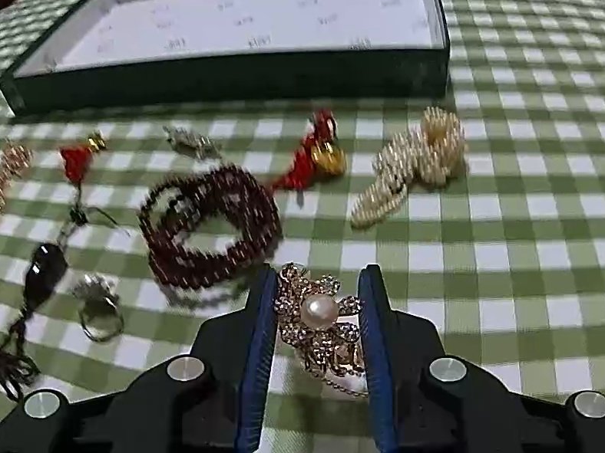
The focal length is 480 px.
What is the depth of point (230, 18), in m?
0.391
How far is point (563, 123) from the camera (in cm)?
25.1
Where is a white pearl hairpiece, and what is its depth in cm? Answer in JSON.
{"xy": [427, 155], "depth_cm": 22.1}
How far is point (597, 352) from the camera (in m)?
0.150
